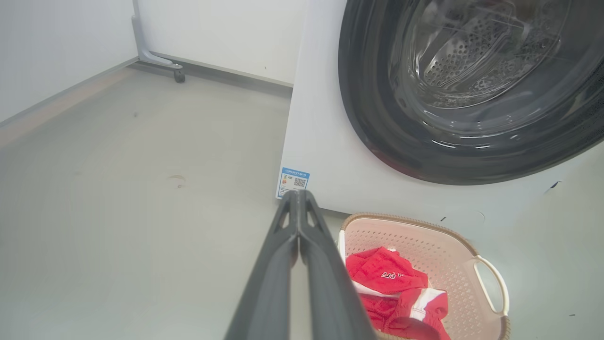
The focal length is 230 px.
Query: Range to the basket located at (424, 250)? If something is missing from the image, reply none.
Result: 529 millimeters.
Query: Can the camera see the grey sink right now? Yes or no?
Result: No.
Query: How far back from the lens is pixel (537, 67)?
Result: 341 millimeters.
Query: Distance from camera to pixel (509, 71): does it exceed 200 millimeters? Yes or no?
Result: Yes.
